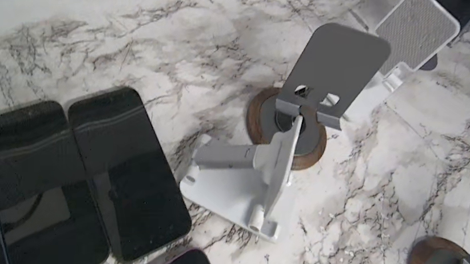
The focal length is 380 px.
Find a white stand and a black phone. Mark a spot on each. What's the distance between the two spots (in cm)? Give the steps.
White stand: pixel (234, 165), depth: about 32.6 cm
Black phone: pixel (142, 208), depth: about 33.4 cm
Gap in the image plane: about 8.7 cm
Depth gap = 33.4 - 32.6 = 0.8 cm
Total distance = sqrt(gap in the image plane^2 + depth gap^2) = sqrt(8.7^2 + 0.8^2) = 8.7 cm
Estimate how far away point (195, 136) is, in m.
0.39
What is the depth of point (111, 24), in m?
0.44
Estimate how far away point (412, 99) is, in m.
0.51
